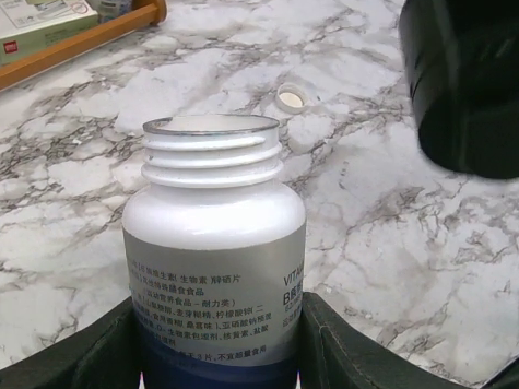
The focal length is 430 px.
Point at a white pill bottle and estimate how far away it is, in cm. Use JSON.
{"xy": [213, 232], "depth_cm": 10.0}
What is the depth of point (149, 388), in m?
0.127
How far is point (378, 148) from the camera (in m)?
0.527
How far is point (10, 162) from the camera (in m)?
0.398
